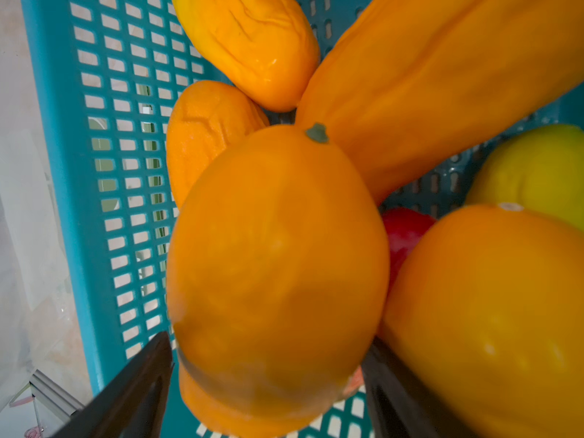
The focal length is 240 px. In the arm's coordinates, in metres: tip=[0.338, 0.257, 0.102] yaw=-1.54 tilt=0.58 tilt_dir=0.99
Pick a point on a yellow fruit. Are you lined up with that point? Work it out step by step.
Yellow fruit: pixel (549, 178)
Going straight down, the gripper lands at: (271, 349)
Offset right in the picture ≈ 0.086 m
Offset up in the picture ≈ 0.062 m
Picture right, in the arm's axes = (cos(yaw), sin(yaw)) = (cos(-1.54), sin(-1.54)) = (0.031, -1.000)
Picture up, in the arm's axes = (-sin(yaw), cos(yaw)) = (1.000, 0.031)
Move = offset right × picture right + offset up × picture up = 0.086 × (0.031, -1.000) + 0.062 × (1.000, 0.031) = (0.065, -0.084) m
Goal = tip + move = (0.338, 0.257) + (0.065, -0.084) = (0.403, 0.173) m
Distance to move = √(0.065² + (-0.084)²) = 0.106 m
Lined up (within 0.02 m)? 0.106 ≥ 0.02, so no
